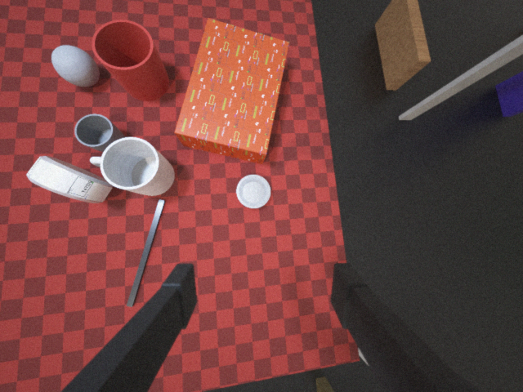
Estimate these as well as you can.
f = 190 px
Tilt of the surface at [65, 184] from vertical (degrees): 59°
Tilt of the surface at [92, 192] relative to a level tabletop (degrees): 71°
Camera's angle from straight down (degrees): 11°
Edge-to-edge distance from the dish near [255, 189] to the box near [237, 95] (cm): 3 cm
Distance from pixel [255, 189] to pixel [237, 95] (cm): 16 cm
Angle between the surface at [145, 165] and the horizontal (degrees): 0°
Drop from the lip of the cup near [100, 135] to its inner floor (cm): 4 cm
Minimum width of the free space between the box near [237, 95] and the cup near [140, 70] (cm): 5 cm
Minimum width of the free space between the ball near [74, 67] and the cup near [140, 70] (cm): 3 cm
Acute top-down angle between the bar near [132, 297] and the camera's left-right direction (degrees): 78°
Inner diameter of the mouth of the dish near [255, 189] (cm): 5 cm
